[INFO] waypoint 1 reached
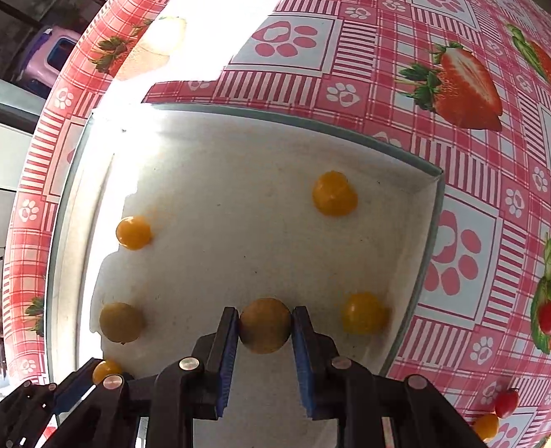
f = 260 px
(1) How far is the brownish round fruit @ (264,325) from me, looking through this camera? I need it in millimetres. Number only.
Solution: 105
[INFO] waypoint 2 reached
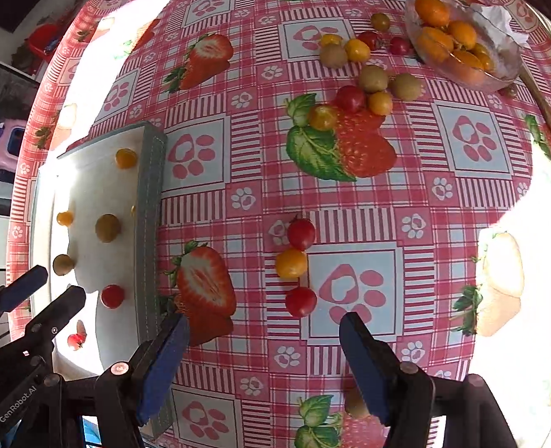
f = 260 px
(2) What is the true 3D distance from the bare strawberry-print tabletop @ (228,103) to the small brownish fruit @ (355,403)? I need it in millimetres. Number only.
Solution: 264
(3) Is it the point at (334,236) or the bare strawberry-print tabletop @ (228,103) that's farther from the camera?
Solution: bare strawberry-print tabletop @ (228,103)
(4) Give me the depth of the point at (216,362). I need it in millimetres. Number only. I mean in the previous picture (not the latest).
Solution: 73
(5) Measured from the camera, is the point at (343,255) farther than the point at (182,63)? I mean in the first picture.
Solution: nope
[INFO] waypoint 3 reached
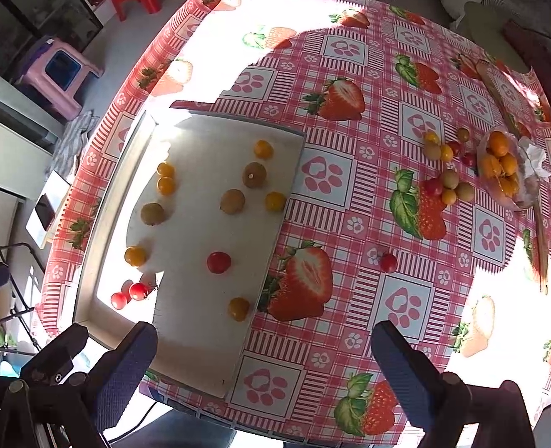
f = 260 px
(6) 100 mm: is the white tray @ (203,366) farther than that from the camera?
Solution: yep
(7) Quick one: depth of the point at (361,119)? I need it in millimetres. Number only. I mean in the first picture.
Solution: 133
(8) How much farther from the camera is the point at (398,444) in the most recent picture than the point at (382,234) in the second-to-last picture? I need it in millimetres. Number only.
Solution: 31
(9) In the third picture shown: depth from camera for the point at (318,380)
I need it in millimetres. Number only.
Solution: 237
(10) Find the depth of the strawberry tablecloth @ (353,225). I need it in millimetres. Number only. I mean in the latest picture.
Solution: 273
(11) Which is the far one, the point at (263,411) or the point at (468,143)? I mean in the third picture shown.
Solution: point at (468,143)
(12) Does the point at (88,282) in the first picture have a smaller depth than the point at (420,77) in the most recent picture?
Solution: yep
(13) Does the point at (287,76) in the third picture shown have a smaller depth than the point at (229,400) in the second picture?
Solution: nope
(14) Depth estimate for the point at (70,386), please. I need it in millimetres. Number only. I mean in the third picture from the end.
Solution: 105
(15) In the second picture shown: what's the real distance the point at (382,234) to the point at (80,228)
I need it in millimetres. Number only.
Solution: 305
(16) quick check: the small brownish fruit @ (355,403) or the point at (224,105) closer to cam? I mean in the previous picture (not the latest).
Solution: small brownish fruit @ (355,403)
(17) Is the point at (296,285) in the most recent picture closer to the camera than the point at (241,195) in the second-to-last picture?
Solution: nope
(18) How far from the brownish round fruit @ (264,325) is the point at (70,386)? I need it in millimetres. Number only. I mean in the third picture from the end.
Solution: 149
